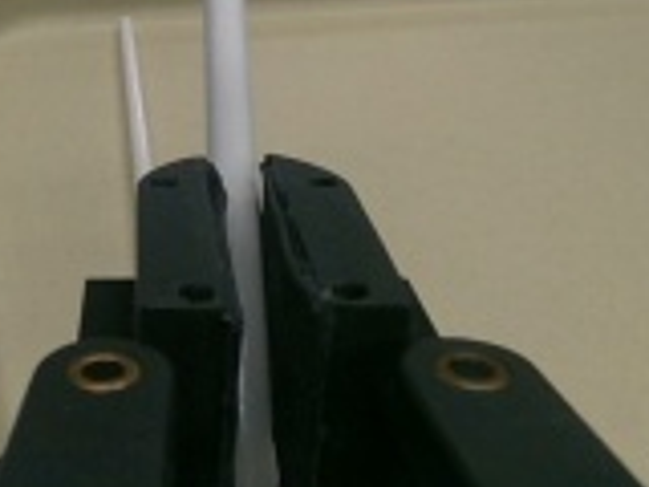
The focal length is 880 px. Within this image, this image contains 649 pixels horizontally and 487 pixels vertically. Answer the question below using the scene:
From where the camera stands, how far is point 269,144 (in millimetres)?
229

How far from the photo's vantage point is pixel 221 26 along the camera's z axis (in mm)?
137

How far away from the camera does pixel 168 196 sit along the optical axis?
0.308ft

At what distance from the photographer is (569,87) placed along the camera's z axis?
0.28 meters

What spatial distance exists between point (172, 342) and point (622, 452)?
0.488 ft

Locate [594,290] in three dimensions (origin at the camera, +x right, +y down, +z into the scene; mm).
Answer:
(62, 11, 228)

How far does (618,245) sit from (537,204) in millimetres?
21

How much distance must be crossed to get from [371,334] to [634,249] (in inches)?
6.99

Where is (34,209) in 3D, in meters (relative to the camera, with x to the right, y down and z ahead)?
(-0.067, -0.008, 0.195)

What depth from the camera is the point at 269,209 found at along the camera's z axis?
0.10 meters

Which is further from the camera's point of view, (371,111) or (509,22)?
(509,22)

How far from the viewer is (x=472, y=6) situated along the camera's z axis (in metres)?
0.29

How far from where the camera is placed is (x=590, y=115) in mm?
272

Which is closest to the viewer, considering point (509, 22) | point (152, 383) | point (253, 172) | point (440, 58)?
point (152, 383)

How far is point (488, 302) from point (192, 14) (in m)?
0.12

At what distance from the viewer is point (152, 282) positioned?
0.08m

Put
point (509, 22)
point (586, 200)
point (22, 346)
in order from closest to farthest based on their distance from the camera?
point (22, 346) < point (586, 200) < point (509, 22)

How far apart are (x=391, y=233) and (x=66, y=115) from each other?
0.09m

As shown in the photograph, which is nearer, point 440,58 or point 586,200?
point 586,200

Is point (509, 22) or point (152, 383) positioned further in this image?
point (509, 22)

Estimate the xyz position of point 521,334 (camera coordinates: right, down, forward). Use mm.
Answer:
(43, 20, 213)

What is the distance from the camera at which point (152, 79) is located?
23.2 cm

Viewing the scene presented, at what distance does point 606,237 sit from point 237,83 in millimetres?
143
